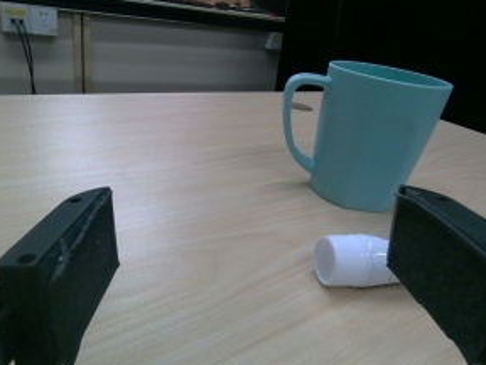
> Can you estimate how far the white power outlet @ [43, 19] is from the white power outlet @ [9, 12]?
~10 cm
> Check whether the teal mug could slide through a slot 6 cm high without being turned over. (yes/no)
no
